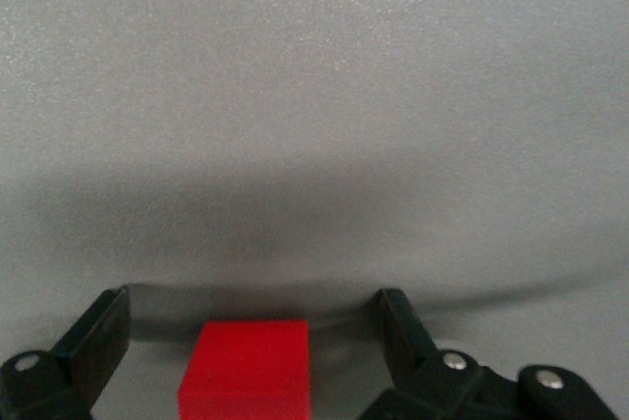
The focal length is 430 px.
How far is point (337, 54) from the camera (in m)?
0.129
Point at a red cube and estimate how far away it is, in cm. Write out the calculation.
Location: (246, 372)
Edges: (187, 370), (308, 370)
Span in the image = 308 - 187 = 121 px
True span ≈ 3.4 cm
Depth = focal length * true span / span in the image = 430 * 3.4 / 121 = 12.1 cm
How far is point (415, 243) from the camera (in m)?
0.137
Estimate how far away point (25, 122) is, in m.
0.137
